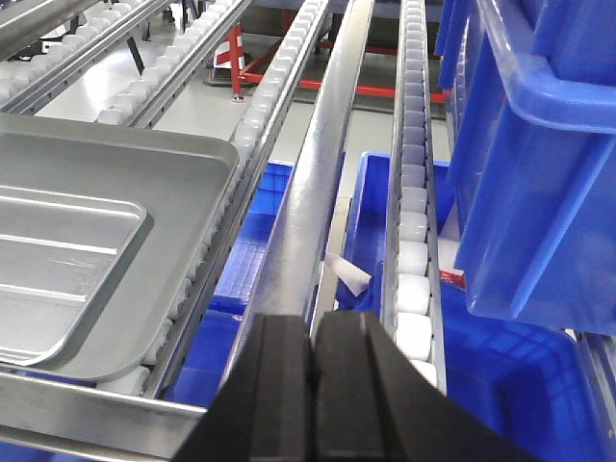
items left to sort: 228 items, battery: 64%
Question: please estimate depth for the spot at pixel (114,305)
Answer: Around 313 millimeters.

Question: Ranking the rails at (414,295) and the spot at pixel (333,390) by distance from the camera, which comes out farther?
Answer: The rails at (414,295).

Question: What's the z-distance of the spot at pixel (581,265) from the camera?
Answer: Around 267 millimeters.

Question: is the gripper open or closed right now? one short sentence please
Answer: the gripper looks closed.

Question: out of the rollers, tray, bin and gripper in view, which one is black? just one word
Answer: gripper

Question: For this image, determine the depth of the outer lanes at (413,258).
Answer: Around 358 millimeters.

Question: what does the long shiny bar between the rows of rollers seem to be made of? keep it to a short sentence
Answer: it seems to be made of metal.

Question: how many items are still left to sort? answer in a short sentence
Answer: there are 228 items left to sort.

